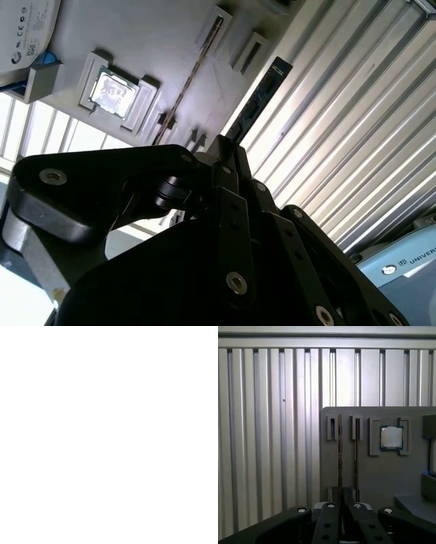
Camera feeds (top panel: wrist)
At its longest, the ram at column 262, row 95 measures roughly 5.0 cm.
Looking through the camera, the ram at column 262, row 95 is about 14.0 cm away.
